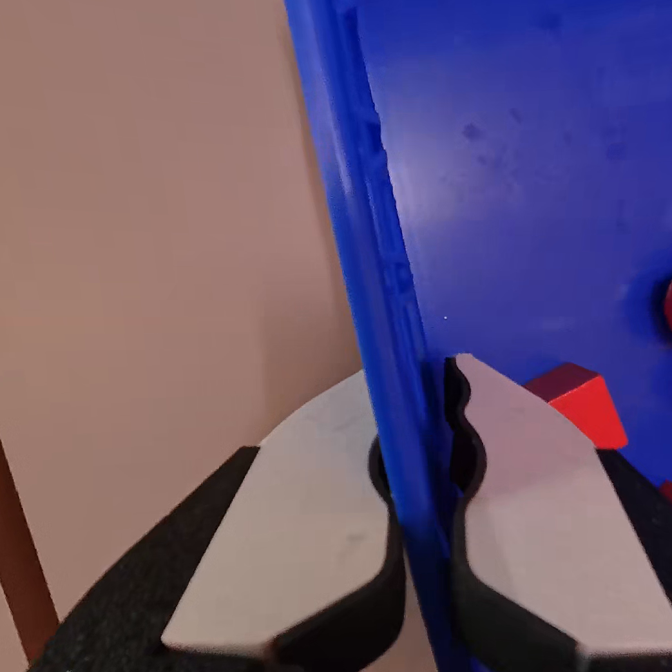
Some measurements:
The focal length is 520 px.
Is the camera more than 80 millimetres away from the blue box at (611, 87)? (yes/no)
Yes.
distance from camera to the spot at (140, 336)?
203 millimetres.
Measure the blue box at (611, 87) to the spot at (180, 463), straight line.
198 millimetres.
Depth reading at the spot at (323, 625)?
62 millimetres.
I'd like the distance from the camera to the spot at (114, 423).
208 millimetres.
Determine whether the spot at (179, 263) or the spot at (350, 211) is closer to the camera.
The spot at (350, 211).
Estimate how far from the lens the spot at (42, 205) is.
200 millimetres.
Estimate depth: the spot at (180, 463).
208 millimetres.
